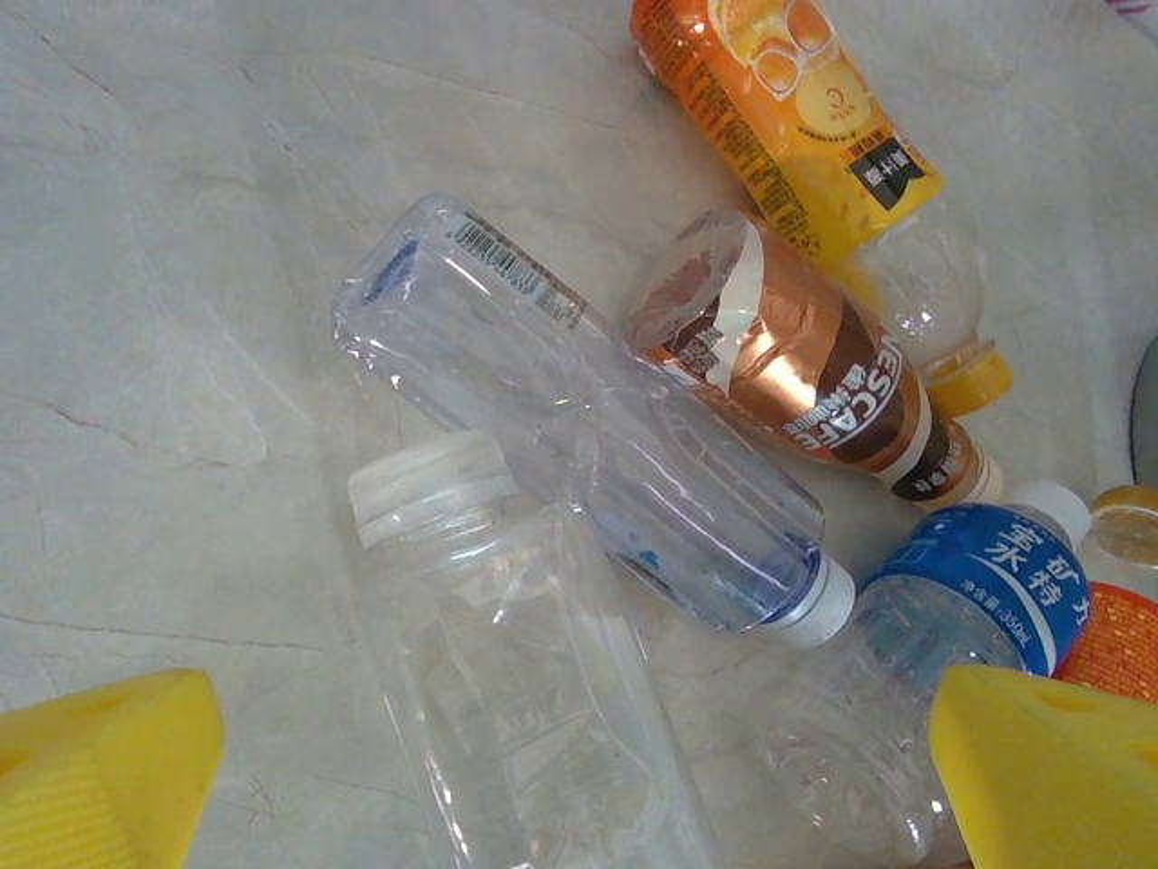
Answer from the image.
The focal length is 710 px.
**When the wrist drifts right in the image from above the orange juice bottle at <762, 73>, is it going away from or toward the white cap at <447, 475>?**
Away from

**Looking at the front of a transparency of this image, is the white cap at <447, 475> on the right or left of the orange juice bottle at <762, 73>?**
Left

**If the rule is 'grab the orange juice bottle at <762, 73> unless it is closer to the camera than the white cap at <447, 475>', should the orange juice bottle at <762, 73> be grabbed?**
Yes

